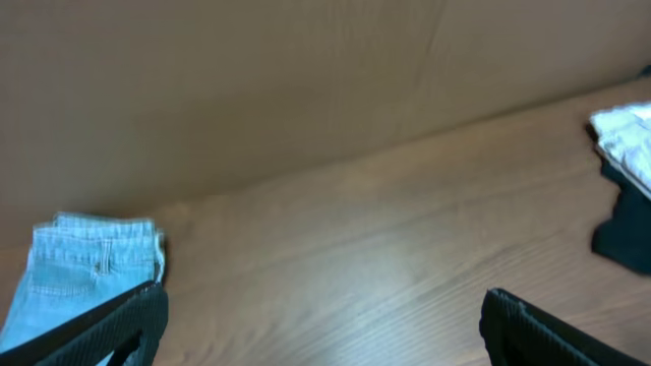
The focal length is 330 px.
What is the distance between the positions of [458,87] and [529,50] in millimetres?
127

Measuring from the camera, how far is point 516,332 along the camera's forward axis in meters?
0.078

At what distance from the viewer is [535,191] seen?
59.9 centimetres

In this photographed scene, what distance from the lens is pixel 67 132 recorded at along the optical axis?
38.8 cm

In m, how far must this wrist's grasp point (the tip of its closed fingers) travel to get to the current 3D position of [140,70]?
0.360

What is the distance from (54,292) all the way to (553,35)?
87.1cm

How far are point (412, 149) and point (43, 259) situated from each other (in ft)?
2.096

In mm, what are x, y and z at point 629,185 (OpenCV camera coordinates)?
(538, 3, 582)

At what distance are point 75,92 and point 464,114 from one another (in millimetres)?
619

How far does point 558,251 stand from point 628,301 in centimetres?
10.8

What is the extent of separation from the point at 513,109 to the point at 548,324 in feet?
2.454

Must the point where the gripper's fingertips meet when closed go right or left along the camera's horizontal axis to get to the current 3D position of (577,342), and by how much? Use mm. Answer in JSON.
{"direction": "right", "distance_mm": 49}

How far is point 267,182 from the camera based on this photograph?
620mm

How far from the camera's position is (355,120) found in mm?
552

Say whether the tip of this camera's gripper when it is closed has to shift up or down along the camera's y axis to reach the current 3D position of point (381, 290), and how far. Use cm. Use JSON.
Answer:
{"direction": "down", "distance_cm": 13.0}

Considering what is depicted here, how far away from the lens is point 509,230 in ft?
1.835

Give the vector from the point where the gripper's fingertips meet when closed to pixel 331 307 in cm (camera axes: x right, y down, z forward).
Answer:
(0.8, 15.2, 40.2)

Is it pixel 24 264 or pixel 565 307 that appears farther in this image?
pixel 24 264

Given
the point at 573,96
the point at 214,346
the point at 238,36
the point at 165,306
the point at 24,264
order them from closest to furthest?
the point at 165,306, the point at 238,36, the point at 214,346, the point at 24,264, the point at 573,96

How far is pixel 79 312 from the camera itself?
0.468 m

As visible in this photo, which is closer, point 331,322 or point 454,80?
point 331,322

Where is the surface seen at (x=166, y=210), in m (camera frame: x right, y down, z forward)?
(-0.288, 0.048, 0.590)

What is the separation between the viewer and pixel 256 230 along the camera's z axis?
56.7 centimetres

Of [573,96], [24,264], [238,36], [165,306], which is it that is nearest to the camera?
[165,306]

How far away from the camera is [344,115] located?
0.528 m

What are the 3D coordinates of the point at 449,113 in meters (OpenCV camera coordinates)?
(0.233, -0.135, 0.628)

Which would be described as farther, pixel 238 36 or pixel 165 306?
pixel 238 36
